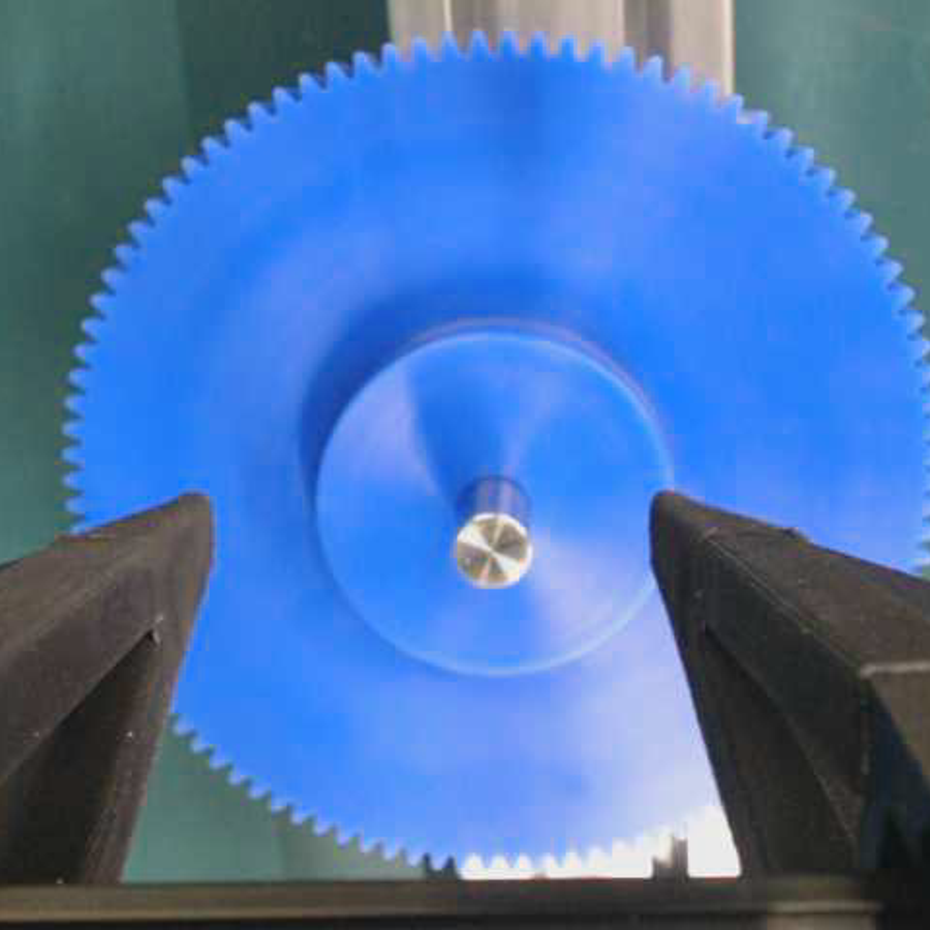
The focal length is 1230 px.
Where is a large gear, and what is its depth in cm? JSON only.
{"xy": [547, 276], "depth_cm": 20.8}
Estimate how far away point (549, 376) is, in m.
0.205
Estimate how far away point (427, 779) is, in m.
0.234
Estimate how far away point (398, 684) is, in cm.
22.9
